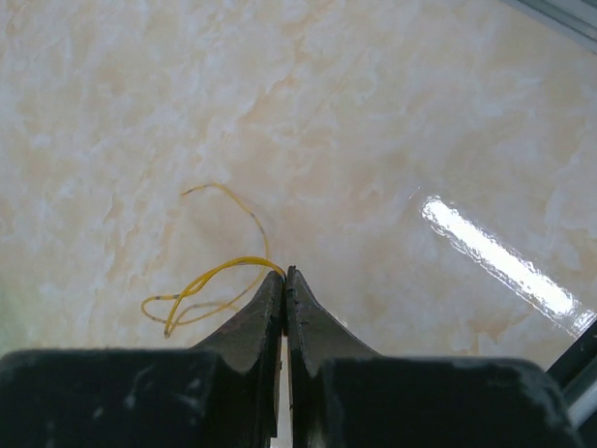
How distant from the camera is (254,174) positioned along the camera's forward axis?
0.281 meters

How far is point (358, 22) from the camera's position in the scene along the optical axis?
272mm

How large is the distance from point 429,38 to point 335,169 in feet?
0.358

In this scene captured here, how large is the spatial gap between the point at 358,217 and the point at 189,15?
22.0 cm

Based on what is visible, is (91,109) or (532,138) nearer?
(532,138)

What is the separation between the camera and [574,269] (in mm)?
220

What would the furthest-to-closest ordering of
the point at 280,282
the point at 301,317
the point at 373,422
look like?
the point at 280,282 > the point at 301,317 > the point at 373,422

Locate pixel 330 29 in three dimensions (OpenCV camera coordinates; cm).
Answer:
(2.3, -14.3, 27.8)

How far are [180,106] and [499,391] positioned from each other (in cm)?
31.5

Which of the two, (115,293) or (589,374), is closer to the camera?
(589,374)

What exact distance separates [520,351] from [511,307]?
1.03 inches

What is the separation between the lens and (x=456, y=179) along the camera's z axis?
243 millimetres

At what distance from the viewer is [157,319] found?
11.43 inches

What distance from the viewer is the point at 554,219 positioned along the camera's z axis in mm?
226

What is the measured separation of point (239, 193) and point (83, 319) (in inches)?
6.71

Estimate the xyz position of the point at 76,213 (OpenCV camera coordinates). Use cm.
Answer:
(-19.1, -0.9, 32.2)

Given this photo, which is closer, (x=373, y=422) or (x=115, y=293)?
(x=373, y=422)

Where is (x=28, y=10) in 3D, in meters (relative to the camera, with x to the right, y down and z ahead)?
(-0.262, -0.208, 0.364)

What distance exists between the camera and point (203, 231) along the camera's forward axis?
287 millimetres

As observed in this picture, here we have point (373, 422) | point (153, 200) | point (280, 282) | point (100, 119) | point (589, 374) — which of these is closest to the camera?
point (373, 422)

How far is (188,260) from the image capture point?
0.288m

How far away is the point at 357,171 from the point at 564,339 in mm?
159

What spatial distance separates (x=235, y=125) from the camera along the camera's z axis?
0.951 feet
